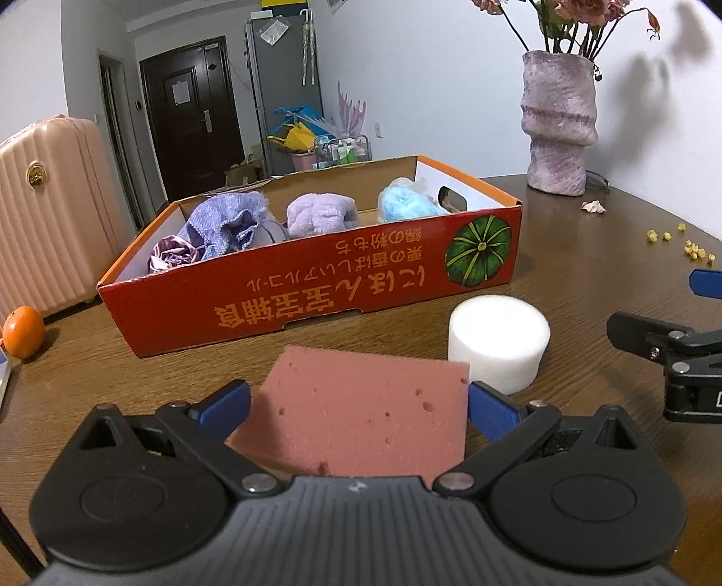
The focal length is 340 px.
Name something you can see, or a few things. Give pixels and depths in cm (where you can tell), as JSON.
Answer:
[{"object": "orange", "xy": [23, 331]}, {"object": "red cardboard box", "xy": [315, 293], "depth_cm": 23.4}, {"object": "blue puff", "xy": [408, 205], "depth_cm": 27.5}, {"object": "lilac knit pouch", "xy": [225, 222], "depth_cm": 21.1}, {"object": "white foam cylinder", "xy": [498, 340], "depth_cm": 17.0}, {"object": "purple towel", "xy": [323, 214], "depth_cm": 28.7}]

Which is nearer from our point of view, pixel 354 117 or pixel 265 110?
pixel 354 117

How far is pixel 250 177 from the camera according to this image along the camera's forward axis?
3723mm

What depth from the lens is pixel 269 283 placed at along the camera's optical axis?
22.1 centimetres

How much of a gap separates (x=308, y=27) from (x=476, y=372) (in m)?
3.041

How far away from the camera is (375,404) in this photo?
13.9cm

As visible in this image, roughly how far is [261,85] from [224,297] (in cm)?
282.3

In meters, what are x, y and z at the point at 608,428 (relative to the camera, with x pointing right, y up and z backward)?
(0.077, -0.039, -0.078)

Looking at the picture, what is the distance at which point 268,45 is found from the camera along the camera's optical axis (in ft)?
6.924

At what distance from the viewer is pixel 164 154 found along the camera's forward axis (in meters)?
3.643

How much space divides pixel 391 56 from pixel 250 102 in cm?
328.4

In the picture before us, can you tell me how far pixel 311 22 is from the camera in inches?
81.26

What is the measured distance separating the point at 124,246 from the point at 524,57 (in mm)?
676

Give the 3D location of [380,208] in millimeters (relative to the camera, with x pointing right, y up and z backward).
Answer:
(20, 91, -323)

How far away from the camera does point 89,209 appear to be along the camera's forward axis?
0.290 metres

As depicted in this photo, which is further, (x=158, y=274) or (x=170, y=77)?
(x=170, y=77)

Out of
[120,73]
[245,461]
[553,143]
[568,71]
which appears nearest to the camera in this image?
[245,461]

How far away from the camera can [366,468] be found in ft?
0.373
